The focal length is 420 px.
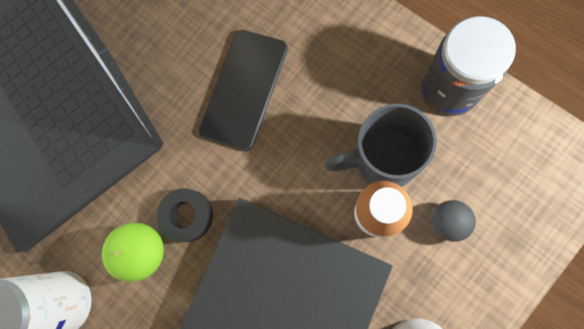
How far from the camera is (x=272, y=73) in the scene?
0.522 m

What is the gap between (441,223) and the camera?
43.8 cm

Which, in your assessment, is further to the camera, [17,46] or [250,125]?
[17,46]

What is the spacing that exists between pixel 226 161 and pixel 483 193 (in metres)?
0.303

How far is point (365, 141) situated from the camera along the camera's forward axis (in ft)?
1.631

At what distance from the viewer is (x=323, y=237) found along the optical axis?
0.459 m

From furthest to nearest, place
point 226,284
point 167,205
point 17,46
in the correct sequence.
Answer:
1. point 17,46
2. point 167,205
3. point 226,284

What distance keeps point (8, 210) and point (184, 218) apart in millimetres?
230

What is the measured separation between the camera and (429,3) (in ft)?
4.818

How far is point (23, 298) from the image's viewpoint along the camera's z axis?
1.343 feet

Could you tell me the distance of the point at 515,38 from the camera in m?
1.409

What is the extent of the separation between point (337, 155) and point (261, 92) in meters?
0.150

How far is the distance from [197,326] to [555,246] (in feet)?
1.313

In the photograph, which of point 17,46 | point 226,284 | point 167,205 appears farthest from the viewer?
point 17,46

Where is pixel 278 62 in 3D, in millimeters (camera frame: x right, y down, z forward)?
(-17, -127, 524)

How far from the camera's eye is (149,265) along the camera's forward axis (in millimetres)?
464

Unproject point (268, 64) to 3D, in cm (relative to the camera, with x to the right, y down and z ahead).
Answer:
(-2.9, -12.5, 52.5)

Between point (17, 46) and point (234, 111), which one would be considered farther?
point (17, 46)

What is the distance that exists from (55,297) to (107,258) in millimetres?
67

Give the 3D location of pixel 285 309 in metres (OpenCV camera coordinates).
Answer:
(-0.007, 0.155, 0.451)

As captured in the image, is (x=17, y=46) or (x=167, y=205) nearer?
(x=167, y=205)

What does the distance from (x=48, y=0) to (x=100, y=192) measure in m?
0.284

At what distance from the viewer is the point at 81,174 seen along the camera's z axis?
528mm
